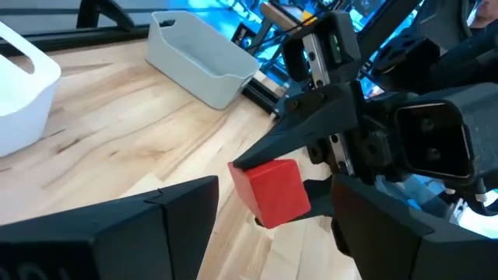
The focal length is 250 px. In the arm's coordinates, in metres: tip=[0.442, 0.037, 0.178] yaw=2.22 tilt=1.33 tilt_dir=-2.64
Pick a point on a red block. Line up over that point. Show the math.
Red block: pixel (268, 183)
Going straight down, the gripper lands: below the picture
Offset right in the picture ≈ 0.004 m
Offset up in the picture ≈ 0.012 m
Picture right, in the arm's axes = (cos(yaw), sin(yaw)) = (cos(2.22), sin(2.22)) = (-0.605, 0.797)
Picture up, in the arm's axes = (-sin(yaw), cos(yaw)) = (-0.797, -0.605)
Move = offset right × picture right + offset up × picture up = 0.004 × (-0.605, 0.797) + 0.012 × (-0.797, -0.605) = (-0.012, -0.004) m
Target = tip + move = (0.442, 0.037) + (-0.012, -0.004) = (0.430, 0.033) m
Distance to move = √((-0.012)² + (-0.004)²) = 0.013 m
Lined up before moving (within 0.02 m)? 0.013 < 0.02, so yes
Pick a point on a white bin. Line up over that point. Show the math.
White bin: pixel (208, 74)
Going straight down, the gripper lands: below the picture
Offset right in the picture ≈ -0.033 m
Offset up in the picture ≈ 0.343 m
Picture right, in the arm's axes = (cos(yaw), sin(yaw)) = (cos(2.22), sin(2.22)) = (-0.605, 0.797)
Picture up, in the arm's axes = (-sin(yaw), cos(yaw)) = (-0.797, -0.605)
Move = offset right × picture right + offset up × picture up = -0.033 × (-0.605, 0.797) + 0.343 × (-0.797, -0.605) = (-0.253, -0.234) m
Target = tip + move = (0.442, 0.037) + (-0.253, -0.234) = (0.189, -0.197) m
Distance to move = √((-0.253)² + (-0.234)²) = 0.345 m
Lined up before moving (within 0.02 m)? 0.345 ≥ 0.02, so no
